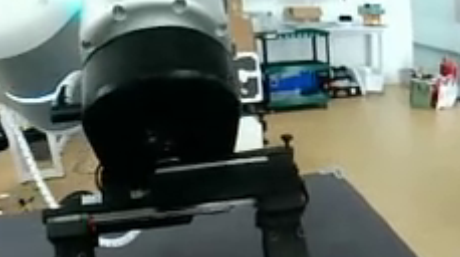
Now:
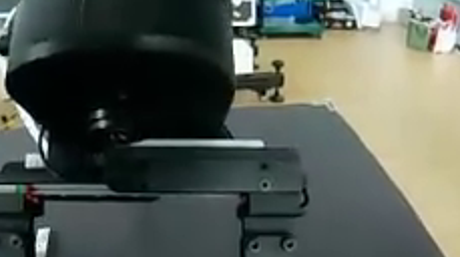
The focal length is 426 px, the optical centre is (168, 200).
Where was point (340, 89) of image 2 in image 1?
[347, 156]
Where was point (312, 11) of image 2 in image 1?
[316, 81]
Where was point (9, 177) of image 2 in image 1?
moved
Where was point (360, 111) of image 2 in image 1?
[370, 176]
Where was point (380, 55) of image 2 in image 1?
[385, 118]
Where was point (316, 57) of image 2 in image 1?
[323, 127]
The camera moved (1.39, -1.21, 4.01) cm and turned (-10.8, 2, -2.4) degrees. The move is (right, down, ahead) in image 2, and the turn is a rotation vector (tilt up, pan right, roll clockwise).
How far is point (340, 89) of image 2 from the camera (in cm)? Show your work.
Match in image 1: (347, 156)
Lens distortion: too large to triangulate
Estimated depth ≈ 249.7 cm
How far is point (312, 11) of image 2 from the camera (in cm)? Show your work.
Match in image 1: (316, 81)
Lens distortion: too large to triangulate
Estimated depth ≈ 341.5 cm
